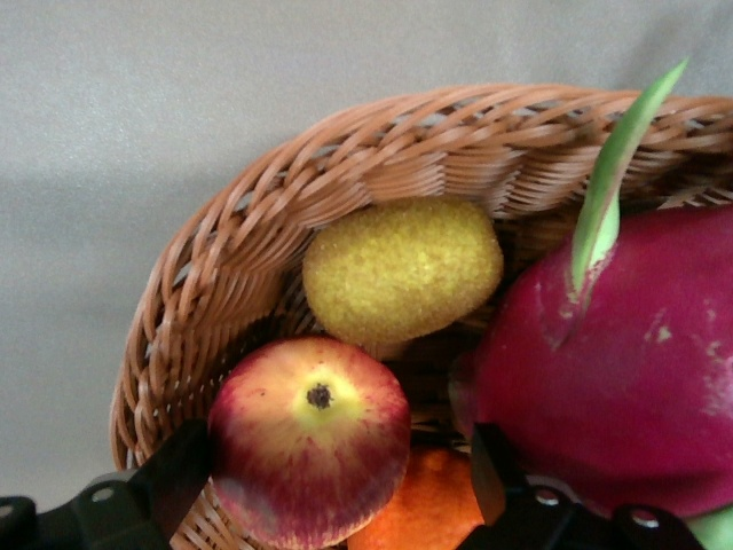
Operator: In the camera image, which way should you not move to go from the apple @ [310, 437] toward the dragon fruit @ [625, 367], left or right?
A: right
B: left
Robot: B
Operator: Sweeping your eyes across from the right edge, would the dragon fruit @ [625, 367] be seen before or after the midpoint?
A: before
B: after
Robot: A
